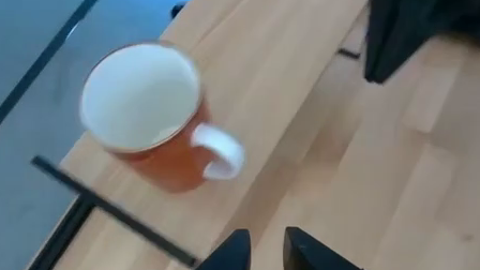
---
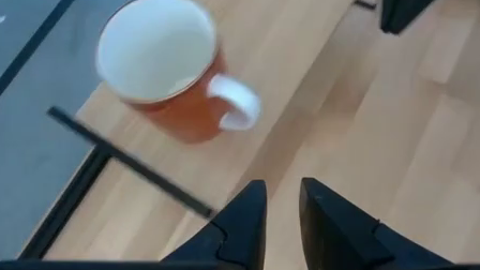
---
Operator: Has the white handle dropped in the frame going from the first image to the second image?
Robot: No.
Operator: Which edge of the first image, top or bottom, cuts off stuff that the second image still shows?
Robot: Bottom.
